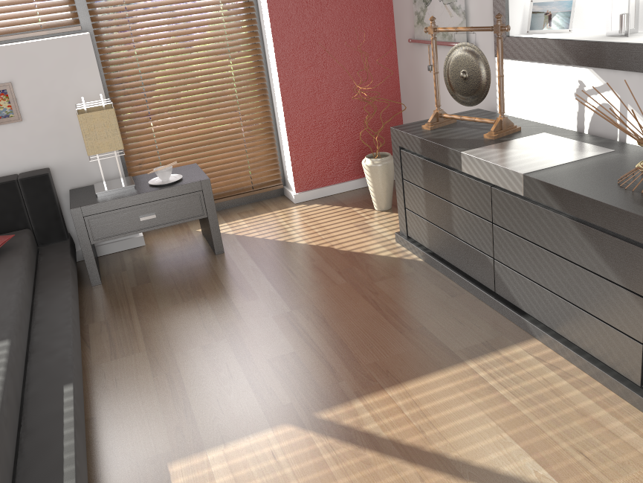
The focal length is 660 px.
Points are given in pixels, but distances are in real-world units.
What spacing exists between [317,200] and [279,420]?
2232 millimetres

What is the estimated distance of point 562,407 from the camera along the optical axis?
204 cm

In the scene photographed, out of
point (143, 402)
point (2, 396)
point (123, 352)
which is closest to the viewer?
point (2, 396)

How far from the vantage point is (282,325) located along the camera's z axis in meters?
2.75

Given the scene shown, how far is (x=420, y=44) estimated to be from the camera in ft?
12.7

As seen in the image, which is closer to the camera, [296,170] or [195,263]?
[195,263]

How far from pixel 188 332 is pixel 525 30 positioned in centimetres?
207

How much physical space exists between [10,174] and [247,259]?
134cm

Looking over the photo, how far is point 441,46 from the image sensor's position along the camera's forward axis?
364 centimetres

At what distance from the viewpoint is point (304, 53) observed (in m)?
3.96

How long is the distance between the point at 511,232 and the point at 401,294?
24.6 inches

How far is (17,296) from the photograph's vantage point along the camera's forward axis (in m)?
2.62

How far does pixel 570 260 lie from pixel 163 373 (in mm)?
1530

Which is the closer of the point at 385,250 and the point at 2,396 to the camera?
the point at 2,396

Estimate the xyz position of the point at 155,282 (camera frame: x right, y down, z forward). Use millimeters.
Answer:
(-837, 206, 3346)

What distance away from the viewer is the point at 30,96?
3.43m

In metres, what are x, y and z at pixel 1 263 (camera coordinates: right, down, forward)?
(-1.44, 0.10, 2.99)

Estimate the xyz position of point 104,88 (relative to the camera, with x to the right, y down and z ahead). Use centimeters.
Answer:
(-126, -89, 383)

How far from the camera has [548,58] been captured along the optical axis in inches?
111

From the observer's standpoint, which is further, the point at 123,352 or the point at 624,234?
the point at 123,352

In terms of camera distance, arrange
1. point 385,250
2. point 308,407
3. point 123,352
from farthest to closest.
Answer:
point 385,250
point 123,352
point 308,407

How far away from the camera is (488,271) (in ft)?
8.71

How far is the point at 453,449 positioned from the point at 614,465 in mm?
435
